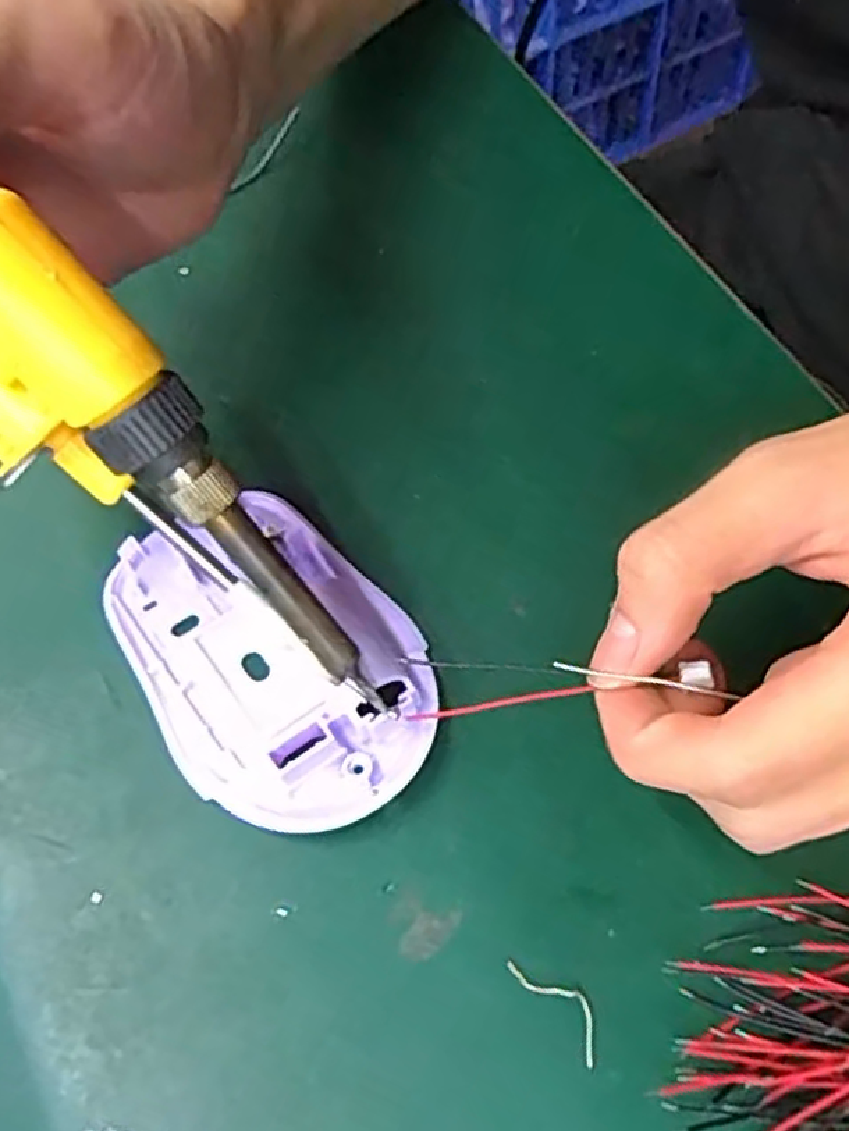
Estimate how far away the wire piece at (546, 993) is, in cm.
19.6
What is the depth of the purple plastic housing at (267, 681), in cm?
23.1
